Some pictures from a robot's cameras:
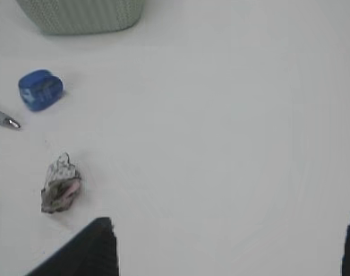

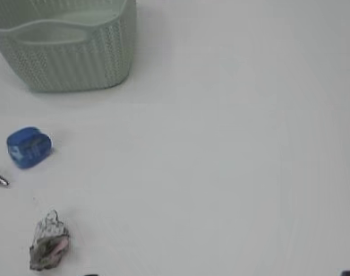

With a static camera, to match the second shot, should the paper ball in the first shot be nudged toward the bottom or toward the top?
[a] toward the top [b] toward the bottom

[b] toward the bottom

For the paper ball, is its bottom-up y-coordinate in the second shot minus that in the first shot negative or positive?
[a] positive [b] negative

[b] negative

